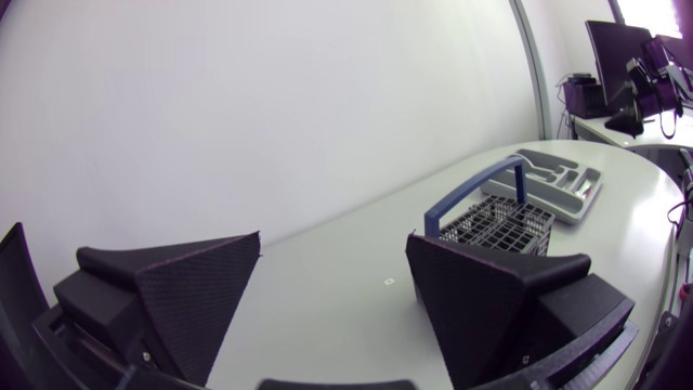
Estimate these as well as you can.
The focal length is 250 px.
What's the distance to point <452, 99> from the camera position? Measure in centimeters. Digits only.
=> 87.9
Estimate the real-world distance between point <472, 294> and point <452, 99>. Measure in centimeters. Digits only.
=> 99.2
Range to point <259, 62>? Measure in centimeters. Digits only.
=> 65.2
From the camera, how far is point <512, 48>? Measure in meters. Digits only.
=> 0.955
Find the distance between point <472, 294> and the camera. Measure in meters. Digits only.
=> 0.054
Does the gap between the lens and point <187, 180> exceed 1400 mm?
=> No.
